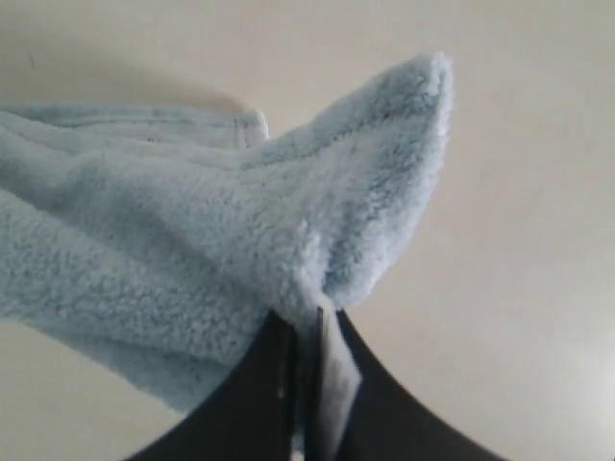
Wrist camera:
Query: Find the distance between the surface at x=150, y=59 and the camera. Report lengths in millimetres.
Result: Its depth is about 319 millimetres.
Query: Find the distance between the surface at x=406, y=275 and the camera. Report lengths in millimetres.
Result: Its depth is about 371 millimetres.
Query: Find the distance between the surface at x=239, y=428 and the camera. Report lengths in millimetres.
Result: Its depth is about 66 millimetres.
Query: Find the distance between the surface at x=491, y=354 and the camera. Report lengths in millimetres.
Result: Its depth is about 392 millimetres.
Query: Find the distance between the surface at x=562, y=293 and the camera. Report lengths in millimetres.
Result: Its depth is about 406 millimetres.
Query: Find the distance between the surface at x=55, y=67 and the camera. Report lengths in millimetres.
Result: Its depth is about 306 millimetres.
